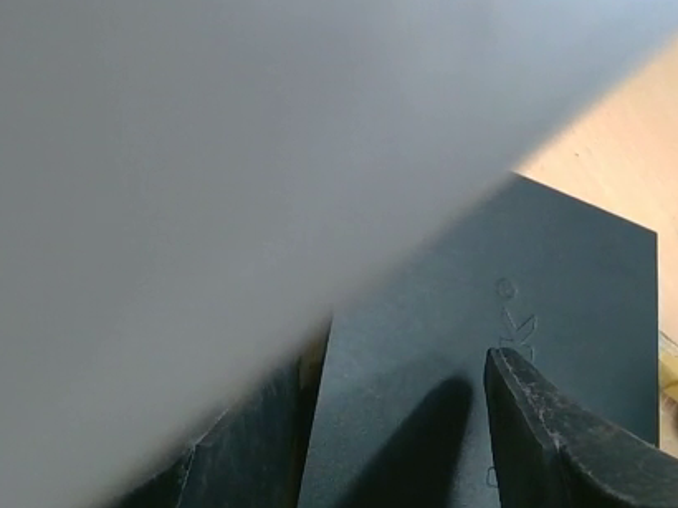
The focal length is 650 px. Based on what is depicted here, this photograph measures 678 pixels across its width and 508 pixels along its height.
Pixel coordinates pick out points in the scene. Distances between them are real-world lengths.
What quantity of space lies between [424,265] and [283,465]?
55mm

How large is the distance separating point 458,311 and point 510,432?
0.045 metres

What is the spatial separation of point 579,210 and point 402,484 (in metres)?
0.090

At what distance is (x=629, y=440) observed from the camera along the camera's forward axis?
84 millimetres

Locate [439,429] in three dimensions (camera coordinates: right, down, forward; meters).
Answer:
(0.022, 0.038, 0.138)

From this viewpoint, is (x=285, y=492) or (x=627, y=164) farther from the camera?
(x=627, y=164)

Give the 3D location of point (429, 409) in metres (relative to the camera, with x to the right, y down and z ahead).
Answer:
(0.020, 0.034, 0.139)

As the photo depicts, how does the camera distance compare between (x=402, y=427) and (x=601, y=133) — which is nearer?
(x=402, y=427)

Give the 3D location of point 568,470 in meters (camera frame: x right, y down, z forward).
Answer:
(0.027, 0.026, 0.073)

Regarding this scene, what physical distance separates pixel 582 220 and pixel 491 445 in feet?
0.237

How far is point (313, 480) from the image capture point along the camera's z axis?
12.6 centimetres

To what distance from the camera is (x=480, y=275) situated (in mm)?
156

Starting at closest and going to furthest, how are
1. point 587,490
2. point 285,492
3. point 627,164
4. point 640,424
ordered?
point 587,490
point 285,492
point 640,424
point 627,164

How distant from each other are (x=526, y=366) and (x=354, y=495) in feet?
0.141

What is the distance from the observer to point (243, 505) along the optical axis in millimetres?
104

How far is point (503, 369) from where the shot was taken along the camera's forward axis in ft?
0.394

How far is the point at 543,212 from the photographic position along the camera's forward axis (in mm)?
169

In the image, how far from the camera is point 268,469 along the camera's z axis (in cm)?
12.1

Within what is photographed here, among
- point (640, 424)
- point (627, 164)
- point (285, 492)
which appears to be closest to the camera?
point (285, 492)

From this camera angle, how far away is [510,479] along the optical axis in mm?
109

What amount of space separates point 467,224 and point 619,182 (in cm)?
9.7

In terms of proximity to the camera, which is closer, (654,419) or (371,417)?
(371,417)

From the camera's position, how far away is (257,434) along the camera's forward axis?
11.3 cm
